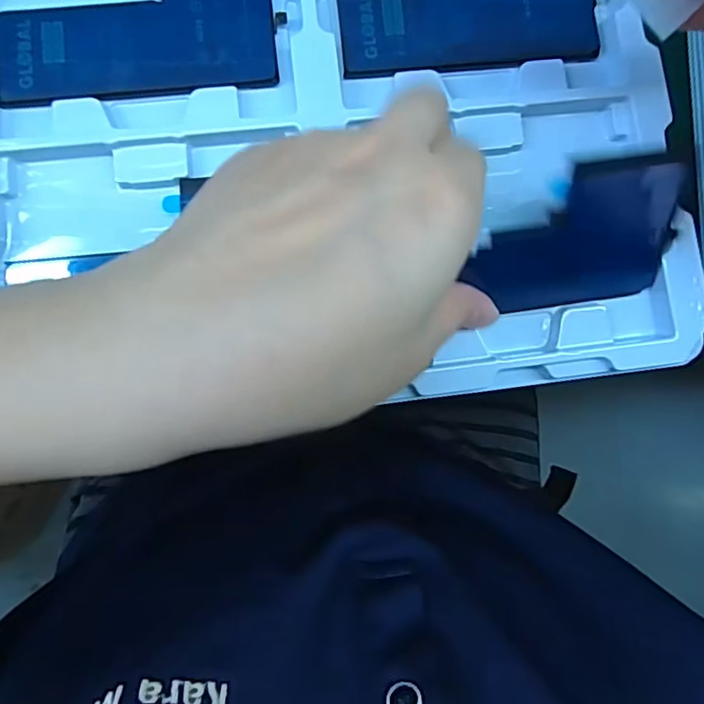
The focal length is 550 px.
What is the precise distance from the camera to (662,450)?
1276 mm

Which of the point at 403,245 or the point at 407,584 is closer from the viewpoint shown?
the point at 403,245

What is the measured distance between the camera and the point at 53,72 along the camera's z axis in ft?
0.651

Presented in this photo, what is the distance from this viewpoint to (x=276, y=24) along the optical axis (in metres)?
0.207

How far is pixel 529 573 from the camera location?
0.872 feet

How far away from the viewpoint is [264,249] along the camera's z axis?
130 mm

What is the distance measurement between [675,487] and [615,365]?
1225 millimetres

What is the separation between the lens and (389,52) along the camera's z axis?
0.207m

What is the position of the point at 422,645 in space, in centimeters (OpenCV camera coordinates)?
(2.5, 10.0, 22.1)

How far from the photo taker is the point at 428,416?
0.499 m

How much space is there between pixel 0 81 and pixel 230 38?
0.090 metres

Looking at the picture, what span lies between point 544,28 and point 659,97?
2.15 inches

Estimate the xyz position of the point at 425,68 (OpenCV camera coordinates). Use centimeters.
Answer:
(3.0, -11.7, 20.9)

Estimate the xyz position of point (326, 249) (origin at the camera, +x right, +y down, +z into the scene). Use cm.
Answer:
(-0.6, -2.6, 13.1)

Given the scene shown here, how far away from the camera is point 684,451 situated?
48.85 inches

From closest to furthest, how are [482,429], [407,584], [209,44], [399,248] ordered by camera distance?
[399,248], [209,44], [407,584], [482,429]

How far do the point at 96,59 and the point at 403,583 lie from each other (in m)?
0.240

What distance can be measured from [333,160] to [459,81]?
0.100m

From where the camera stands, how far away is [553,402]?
127.9 centimetres

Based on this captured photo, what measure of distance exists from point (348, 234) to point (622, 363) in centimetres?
13.5

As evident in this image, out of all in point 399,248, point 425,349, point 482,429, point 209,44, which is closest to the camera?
point 399,248

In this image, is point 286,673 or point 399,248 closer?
point 399,248
